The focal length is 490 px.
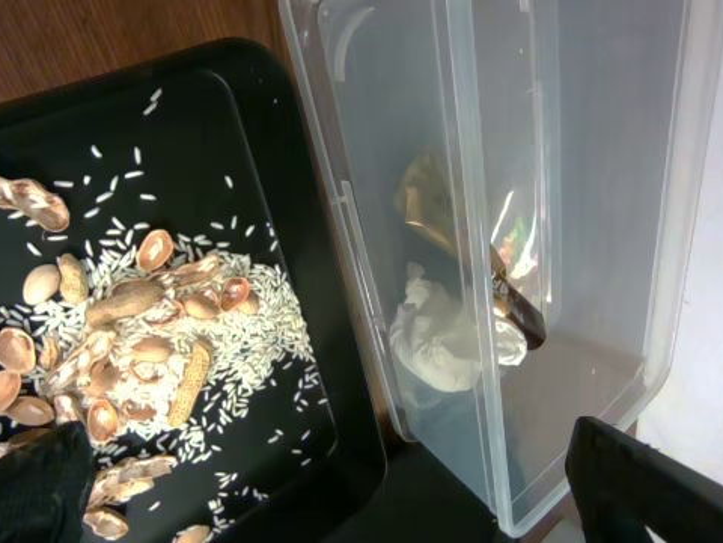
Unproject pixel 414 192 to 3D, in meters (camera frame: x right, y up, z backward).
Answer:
(0.029, 0.043, -0.272)

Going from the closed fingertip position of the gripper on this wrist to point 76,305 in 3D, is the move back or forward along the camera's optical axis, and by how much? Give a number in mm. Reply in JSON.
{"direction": "forward", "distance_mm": 103}

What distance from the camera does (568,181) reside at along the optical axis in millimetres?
365

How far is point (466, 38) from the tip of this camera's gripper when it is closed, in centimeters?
13.7

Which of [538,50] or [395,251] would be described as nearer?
[395,251]

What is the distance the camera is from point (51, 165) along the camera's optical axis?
180 millimetres

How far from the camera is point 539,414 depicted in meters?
0.36

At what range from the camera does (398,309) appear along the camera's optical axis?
11.84 inches

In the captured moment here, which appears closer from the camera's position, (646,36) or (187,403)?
(187,403)

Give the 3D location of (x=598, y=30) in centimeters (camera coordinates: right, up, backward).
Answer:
(14.0, 14.2, -29.5)

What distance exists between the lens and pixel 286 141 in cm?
23.5

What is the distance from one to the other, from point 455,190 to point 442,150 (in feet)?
0.05

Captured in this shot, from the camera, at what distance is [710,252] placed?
0.53m

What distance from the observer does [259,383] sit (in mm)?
273

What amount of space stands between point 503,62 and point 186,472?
1.006 feet

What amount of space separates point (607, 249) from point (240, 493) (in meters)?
0.30

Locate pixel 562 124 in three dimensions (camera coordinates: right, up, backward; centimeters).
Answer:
(13.9, 10.2, -34.7)

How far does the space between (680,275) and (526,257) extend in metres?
0.10

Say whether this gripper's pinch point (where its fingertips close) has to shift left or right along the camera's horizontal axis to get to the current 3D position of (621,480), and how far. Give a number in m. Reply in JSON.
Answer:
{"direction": "right", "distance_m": 0.048}

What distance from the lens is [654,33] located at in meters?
0.27

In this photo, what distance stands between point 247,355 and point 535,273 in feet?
0.83

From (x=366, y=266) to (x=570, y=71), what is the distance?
0.19 meters

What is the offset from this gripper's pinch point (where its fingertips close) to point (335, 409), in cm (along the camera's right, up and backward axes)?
(-1.1, -5.5, -22.1)

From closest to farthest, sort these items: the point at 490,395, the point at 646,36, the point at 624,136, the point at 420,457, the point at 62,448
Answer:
1. the point at 62,448
2. the point at 490,395
3. the point at 646,36
4. the point at 624,136
5. the point at 420,457

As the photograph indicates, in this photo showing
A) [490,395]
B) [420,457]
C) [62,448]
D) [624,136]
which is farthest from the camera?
[420,457]

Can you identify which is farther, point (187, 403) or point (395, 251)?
point (395, 251)

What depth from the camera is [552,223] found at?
15.26 inches
